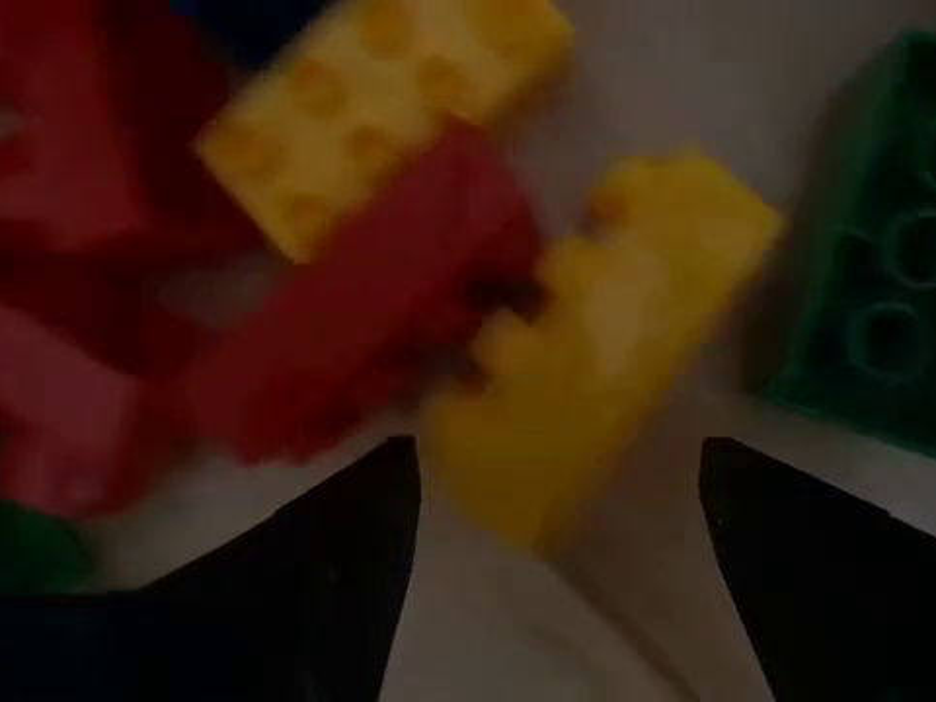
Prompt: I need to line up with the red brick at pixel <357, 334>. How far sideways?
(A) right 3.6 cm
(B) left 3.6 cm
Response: B

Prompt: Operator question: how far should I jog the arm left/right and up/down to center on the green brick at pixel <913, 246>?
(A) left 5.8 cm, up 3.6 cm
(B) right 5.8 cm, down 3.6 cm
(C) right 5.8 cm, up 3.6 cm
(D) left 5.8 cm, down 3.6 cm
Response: C

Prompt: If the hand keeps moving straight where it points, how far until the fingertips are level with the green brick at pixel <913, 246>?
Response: 1.2 cm

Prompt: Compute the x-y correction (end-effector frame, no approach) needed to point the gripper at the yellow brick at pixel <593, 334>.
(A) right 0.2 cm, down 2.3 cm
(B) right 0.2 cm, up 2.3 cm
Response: B

